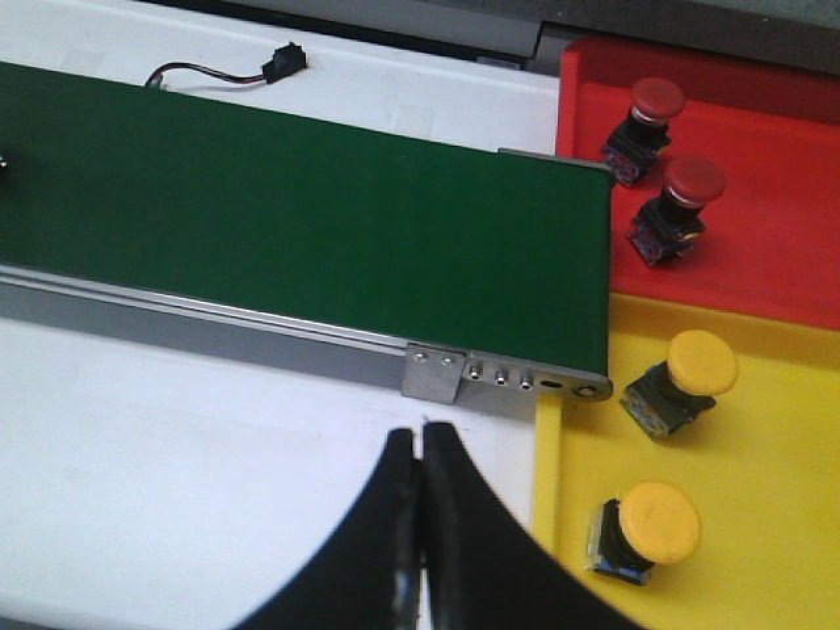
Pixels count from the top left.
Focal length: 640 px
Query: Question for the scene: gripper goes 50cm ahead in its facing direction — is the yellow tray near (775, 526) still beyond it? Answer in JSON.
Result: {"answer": false}
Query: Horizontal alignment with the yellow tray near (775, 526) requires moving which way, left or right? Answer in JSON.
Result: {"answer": "right"}
